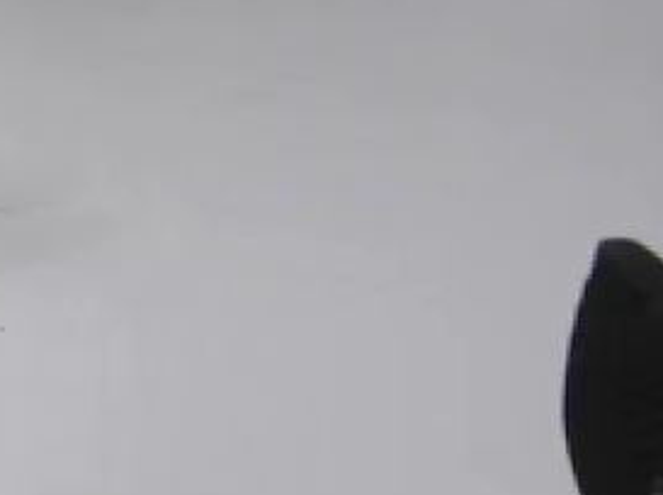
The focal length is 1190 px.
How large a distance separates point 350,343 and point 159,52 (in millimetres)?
114

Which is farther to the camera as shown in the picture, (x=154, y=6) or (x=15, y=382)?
(x=154, y=6)

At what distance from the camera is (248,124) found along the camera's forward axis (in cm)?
36.0

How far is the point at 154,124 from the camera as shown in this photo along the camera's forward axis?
14.07 inches

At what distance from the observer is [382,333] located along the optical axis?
1.081 feet

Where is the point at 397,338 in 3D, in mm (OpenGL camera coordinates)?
(18, -24, -329)

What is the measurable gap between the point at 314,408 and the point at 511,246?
0.075 meters

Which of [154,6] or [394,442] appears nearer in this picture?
[394,442]

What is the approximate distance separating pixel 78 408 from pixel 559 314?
0.132 meters

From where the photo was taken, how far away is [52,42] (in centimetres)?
37.0

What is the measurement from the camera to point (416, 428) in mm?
317

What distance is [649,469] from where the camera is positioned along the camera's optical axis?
107mm

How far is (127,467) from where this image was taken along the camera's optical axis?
0.307m

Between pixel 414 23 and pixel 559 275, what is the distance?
0.098m

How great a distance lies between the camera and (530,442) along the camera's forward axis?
31.7 centimetres

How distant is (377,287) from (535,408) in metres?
0.052

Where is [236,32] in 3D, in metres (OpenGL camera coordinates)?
(-0.030, 0.069, -0.377)

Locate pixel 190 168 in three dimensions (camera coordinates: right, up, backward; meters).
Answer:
(-0.042, 0.023, -0.351)

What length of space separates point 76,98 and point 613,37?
0.173 metres

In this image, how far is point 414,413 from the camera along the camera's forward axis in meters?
0.319
